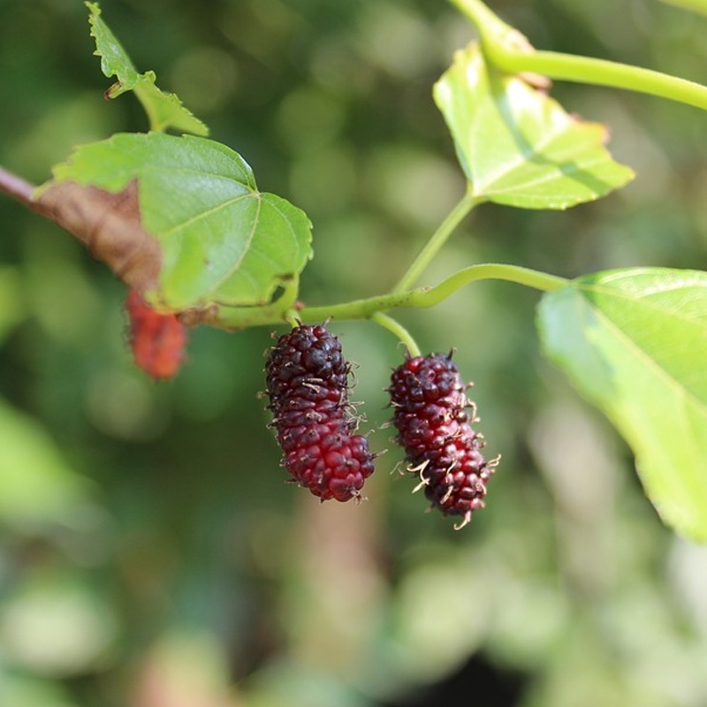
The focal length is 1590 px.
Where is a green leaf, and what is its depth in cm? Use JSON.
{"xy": [191, 217], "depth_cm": 20.5}
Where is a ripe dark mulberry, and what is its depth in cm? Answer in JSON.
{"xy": [439, 435], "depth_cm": 22.4}
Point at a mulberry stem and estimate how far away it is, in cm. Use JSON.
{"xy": [398, 331], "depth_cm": 22.7}
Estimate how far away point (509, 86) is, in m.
0.282
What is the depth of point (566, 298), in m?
0.209
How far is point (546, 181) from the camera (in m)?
0.265
